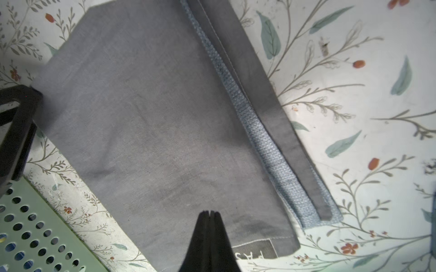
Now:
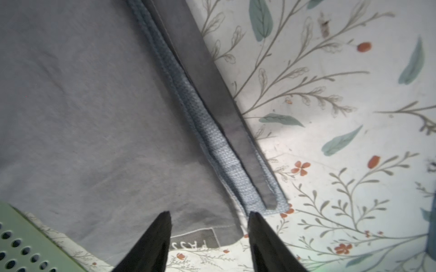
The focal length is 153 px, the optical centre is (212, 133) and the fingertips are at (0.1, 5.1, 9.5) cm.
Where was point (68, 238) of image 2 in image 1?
[93, 232]
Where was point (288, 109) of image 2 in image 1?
[295, 116]
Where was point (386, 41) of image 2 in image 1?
[378, 60]
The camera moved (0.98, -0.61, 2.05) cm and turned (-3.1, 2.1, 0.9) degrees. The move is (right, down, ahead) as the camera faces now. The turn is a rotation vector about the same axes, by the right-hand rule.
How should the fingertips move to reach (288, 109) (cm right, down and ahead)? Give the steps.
In image 1: (295, 116)
Lens distortion: small
Without the rotation = (295, 116) rotated by (3.1, -2.1, -0.9) degrees = (288, 107)
Disparity in y = 107 - 109 = -2 px, too small to triangulate
Depth ≈ 11.9 cm
Right of the camera = (x - centre x) * depth / focal length = (288 - 212) * 11.9 / 153 = 5.9 cm
Down from the camera = (y - centre y) * depth / focal length = (109 - 133) * 11.9 / 153 = -1.9 cm
Offset = (right, down, depth) - fingertips = (5.9, -1.9, 11.9) - (0.1, 5.1, 9.5) = (5.8, -7.0, 2.4) cm
Between the fingers? no
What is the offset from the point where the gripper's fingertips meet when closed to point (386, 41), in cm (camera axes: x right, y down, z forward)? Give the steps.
In image 1: (378, 60)
Lens distortion: small
Without the rotation = (378, 60) rotated by (3.1, -2.1, -0.9) degrees = (369, 50)
Disparity in x = 369 - 386 = -17 px
Pixels from centre = 369 - 212 = 157 px
Depth = (focal length * move right - pixels from centre * move ahead) / disparity = (153 * 0.98 - 157 * 2.05) / (-17) = (149.94 - 321.85) / (-17) = -171.91 / (-17) = 10.1 cm
Right of the camera ≈ 11.6 cm
Down from the camera ≈ -5.7 cm
Offset = (right, down, depth) - fingertips = (11.6, -5.7, 10.1) - (0.1, 5.1, 9.5) = (11.5, -10.8, 0.6) cm
Between the fingers? no
